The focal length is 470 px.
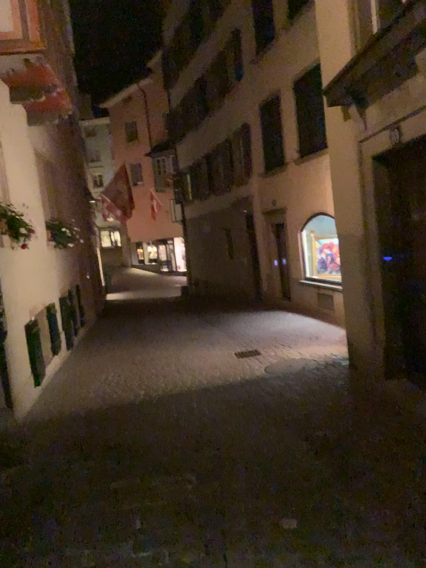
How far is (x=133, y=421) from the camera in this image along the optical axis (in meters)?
4.75

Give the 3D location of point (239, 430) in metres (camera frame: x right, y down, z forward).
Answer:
(0.24, 1.35, 4.19)

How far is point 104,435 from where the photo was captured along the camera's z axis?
444 cm

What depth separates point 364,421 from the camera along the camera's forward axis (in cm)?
402

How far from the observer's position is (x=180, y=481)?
130 inches

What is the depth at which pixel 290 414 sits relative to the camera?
174 inches

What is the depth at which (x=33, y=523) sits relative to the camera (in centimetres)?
296

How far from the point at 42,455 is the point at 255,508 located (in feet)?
6.89

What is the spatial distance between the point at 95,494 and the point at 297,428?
175 cm

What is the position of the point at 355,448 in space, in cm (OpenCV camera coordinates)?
(106, 127, 353)

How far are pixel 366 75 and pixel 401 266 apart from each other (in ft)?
6.09

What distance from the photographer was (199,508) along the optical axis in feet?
9.57

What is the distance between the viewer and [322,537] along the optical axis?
248cm

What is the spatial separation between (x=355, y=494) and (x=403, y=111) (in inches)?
115

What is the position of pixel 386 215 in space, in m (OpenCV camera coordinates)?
(1.71, -0.61, 4.66)

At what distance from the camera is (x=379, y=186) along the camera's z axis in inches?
181
